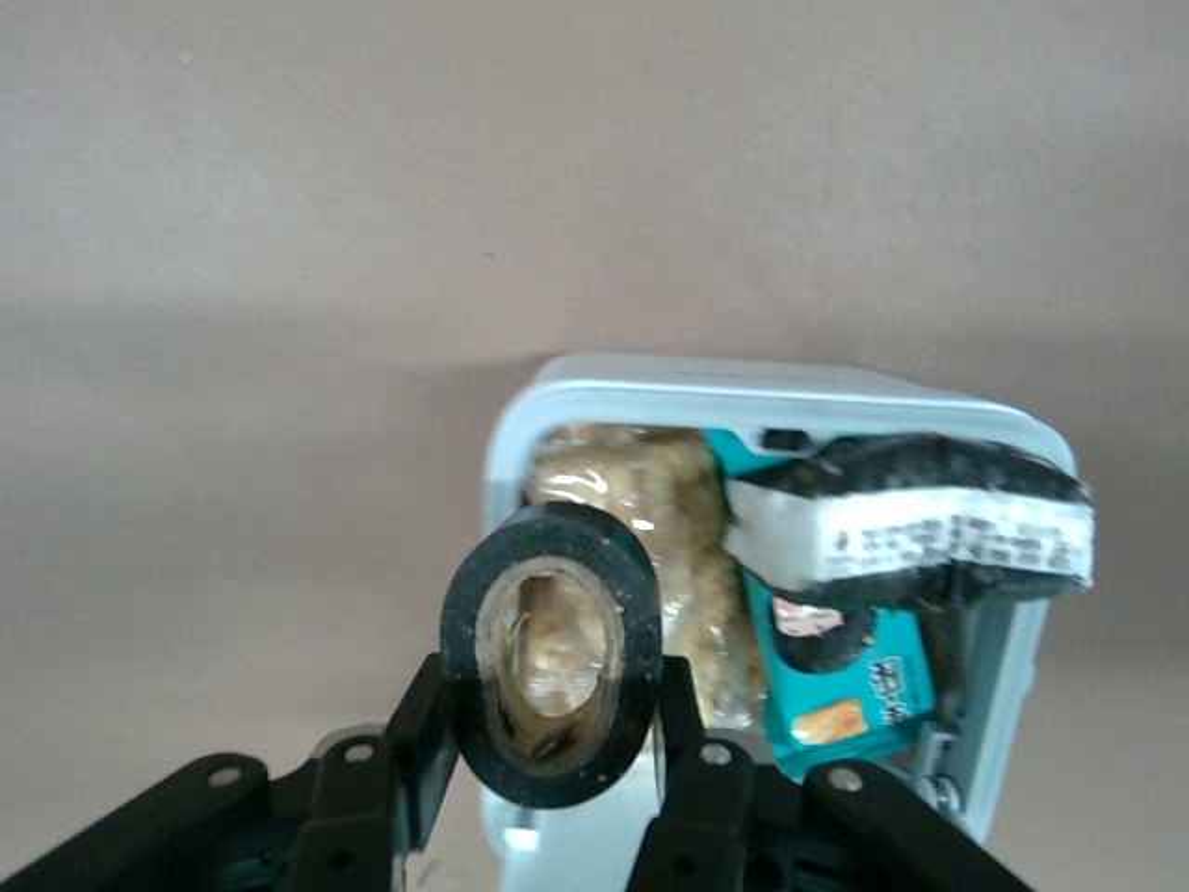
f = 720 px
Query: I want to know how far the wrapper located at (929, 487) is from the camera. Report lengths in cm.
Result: 17.5 cm
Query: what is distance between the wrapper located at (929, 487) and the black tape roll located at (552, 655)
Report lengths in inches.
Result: 4.0 in
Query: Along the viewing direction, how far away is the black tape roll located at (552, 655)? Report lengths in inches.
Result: 7.0 in
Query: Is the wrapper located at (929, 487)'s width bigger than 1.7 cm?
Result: yep
